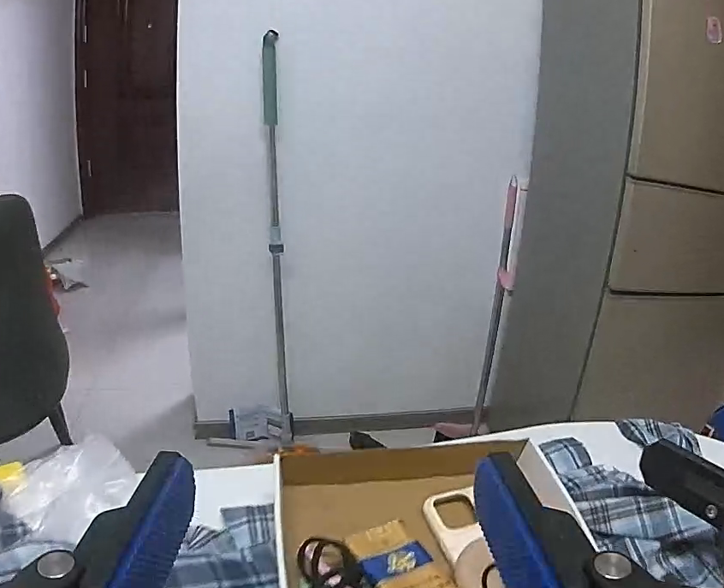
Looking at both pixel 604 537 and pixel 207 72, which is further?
pixel 207 72

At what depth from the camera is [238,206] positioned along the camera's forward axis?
1322mm

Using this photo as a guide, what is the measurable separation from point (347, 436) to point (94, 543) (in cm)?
160.6

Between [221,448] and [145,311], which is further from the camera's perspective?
[145,311]

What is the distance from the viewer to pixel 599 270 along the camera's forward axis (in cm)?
107.8

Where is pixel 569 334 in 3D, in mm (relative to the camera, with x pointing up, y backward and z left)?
(-94, -1217, -509)

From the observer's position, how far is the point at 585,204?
112.4cm

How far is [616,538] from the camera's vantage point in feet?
1.299

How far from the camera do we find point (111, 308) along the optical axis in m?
2.379

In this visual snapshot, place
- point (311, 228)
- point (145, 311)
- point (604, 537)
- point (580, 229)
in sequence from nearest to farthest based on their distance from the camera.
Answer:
point (604, 537) → point (580, 229) → point (311, 228) → point (145, 311)

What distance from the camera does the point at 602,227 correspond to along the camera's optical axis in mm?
1060

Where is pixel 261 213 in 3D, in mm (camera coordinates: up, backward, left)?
(210, -1341, 259)

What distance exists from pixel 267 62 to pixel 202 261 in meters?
0.550

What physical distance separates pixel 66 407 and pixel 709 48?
7.140 feet

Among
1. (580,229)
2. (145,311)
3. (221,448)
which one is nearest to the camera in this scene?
(580,229)

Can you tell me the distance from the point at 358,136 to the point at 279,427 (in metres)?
0.884

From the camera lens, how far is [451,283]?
1517 millimetres

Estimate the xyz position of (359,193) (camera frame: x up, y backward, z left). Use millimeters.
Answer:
(263, -1366, 7)

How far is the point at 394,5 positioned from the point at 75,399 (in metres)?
1.676

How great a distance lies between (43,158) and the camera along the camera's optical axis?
2888 mm

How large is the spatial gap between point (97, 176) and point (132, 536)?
4146 millimetres

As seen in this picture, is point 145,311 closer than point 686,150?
No

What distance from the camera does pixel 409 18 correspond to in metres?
1.204
